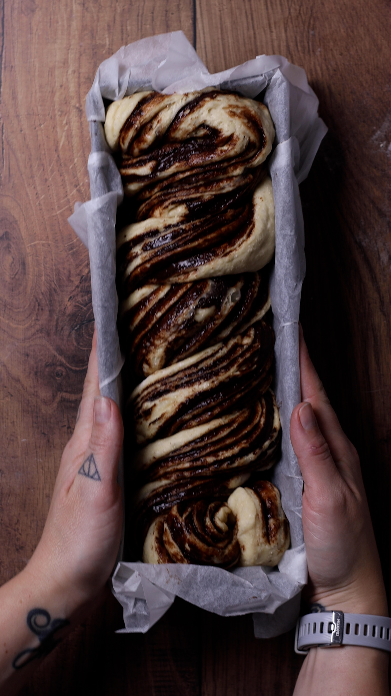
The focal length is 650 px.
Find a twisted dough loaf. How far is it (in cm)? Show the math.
Location: (195, 316)
Edge pixels: (191, 93), (202, 559)
Size in pixels = √((202 − 191)² + (559 − 93)²) = 466 px
Real size ≈ 28.9 cm
Depth = focal length × real size ÷ size in pixels = 650 × 28.9 ÷ 466 = 40.3 cm
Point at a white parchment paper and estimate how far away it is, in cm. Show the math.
Location: (286, 294)
Edge pixels: (177, 31), (223, 612)
Size in pixels = √((223 − 177)² + (612 − 31)²) = 583 px
Real size ≈ 36.3 cm
Depth = focal length × real size ÷ size in pixels = 650 × 36.3 ÷ 583 = 40.5 cm
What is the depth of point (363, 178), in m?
0.479
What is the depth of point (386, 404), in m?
0.469
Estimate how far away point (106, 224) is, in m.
0.398
